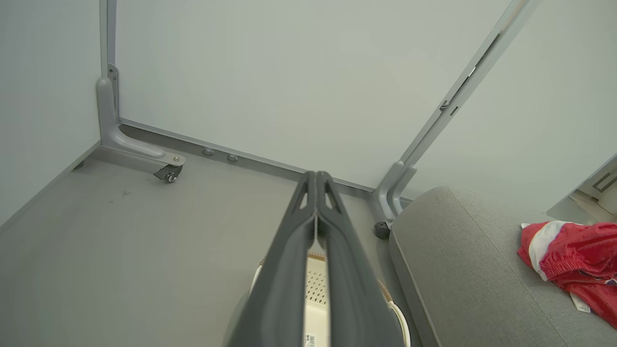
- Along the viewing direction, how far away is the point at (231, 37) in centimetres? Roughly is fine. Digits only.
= 60
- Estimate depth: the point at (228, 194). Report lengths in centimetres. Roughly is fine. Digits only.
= 74
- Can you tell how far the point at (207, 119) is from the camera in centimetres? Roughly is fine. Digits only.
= 73
